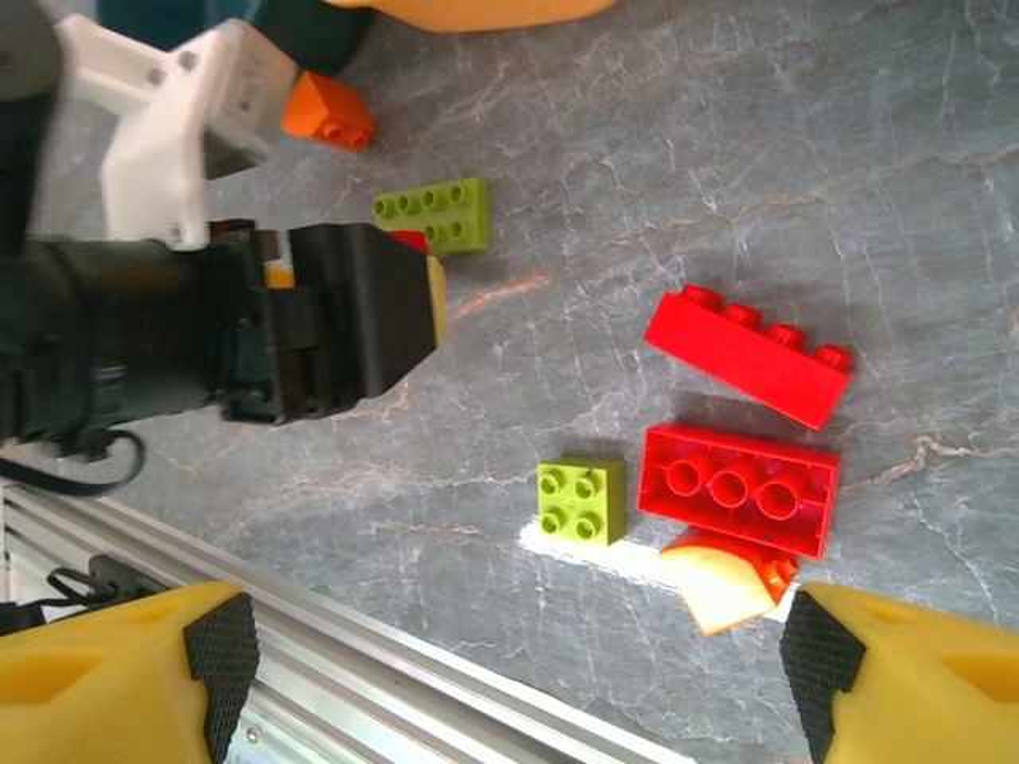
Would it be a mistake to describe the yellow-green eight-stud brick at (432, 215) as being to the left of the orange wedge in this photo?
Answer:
no
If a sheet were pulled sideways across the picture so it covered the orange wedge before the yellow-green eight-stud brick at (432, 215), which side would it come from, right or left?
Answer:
right
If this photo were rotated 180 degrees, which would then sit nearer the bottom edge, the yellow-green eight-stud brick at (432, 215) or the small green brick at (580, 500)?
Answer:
the yellow-green eight-stud brick
